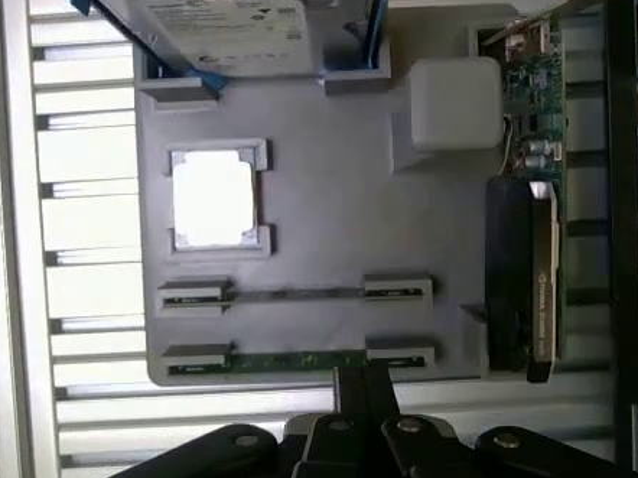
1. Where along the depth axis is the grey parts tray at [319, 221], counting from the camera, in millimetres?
317 mm
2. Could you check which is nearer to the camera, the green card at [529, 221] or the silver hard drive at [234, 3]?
The silver hard drive
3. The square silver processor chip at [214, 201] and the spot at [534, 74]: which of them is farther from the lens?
The square silver processor chip at [214, 201]
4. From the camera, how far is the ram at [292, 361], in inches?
12.6 in
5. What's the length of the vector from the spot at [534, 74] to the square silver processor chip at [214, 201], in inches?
6.7 in
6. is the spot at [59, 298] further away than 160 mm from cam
Yes
